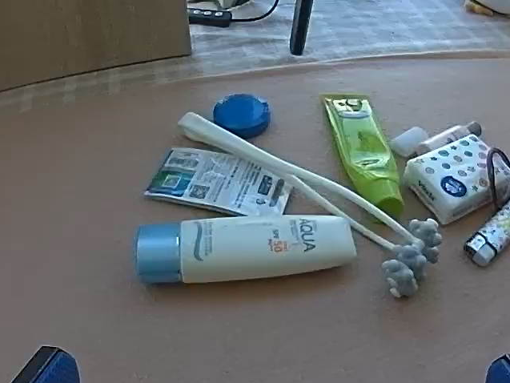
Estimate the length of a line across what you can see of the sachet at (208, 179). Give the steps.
True size ≈ 10.9 cm
Opposite edges: (157, 169), (289, 197)
Size in pixels = sqrt((289 - 157)^2 + (197 - 169)^2) = 135 px
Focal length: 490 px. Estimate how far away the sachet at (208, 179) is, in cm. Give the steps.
Distance = focal length * true size / size in pixels = 490 * 10.9 / 135 = 39.6 cm
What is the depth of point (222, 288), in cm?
32.2
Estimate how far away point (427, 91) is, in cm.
47.1
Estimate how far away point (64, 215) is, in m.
0.359
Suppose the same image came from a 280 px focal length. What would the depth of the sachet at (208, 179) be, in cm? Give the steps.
Distance = focal length * true size / size in pixels = 280 * 10.9 / 135 = 22.6 cm
